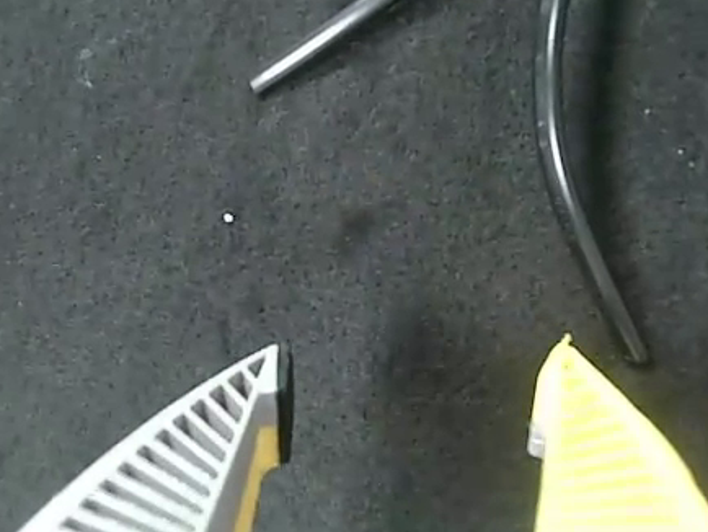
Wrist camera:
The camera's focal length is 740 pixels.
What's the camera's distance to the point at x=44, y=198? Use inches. 6.9 in
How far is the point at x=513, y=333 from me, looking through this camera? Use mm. 140 mm
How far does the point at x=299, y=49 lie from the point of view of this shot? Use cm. 15.9 cm
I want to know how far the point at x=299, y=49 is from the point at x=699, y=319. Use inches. 3.7 in
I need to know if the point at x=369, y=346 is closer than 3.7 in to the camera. no
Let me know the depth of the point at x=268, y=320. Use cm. 15.4 cm
